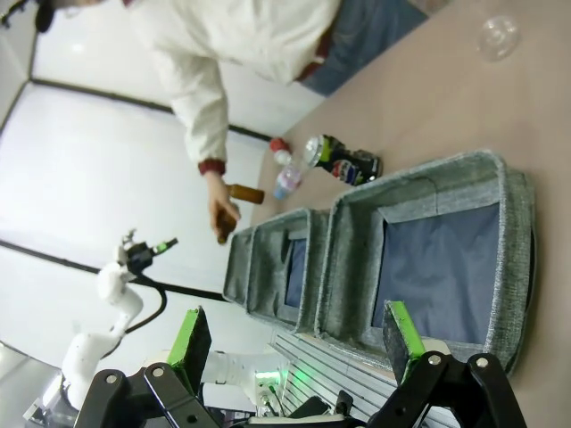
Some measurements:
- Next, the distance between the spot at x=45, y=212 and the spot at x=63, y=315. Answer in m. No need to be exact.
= 0.5
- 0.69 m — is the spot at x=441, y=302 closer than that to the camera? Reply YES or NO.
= YES
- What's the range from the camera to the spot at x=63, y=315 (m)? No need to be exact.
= 1.3
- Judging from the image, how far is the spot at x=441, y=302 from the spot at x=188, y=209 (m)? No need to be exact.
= 1.4
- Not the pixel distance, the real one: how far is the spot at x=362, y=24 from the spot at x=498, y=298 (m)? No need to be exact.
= 0.6
